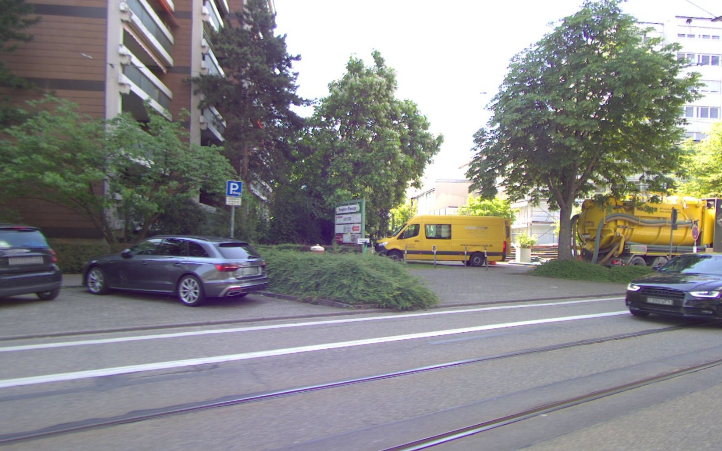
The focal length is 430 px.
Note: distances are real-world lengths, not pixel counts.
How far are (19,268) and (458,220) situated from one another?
18.8 m

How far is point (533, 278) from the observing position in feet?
54.0

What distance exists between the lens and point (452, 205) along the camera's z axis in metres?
44.7

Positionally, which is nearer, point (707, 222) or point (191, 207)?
point (191, 207)

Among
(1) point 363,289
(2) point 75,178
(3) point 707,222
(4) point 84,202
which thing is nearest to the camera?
(1) point 363,289

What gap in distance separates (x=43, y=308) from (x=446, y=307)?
8.02 metres

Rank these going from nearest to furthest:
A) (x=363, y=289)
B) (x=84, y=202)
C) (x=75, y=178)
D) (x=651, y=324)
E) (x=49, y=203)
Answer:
1. (x=651, y=324)
2. (x=363, y=289)
3. (x=75, y=178)
4. (x=84, y=202)
5. (x=49, y=203)

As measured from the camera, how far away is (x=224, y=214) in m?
22.8

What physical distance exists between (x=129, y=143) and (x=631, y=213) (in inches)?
803

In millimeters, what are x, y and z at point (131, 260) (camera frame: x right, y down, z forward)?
(-5746, 840, 10643)

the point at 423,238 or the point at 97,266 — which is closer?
the point at 97,266

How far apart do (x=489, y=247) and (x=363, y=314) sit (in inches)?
609

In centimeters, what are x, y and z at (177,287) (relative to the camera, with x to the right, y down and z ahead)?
(-386, 126, 896)

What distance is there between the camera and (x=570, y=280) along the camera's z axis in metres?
16.1

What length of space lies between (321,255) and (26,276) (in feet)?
20.3

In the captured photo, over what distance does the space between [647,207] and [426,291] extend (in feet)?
46.4

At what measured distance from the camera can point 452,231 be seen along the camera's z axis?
22735mm

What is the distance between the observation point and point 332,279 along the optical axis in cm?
1005

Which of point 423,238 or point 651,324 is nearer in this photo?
point 651,324

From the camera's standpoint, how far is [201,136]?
87.1ft

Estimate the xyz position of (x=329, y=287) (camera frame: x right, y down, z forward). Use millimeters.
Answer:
(-727, 1384, 9897)

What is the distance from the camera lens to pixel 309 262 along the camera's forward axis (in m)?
10.9

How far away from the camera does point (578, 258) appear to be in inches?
736
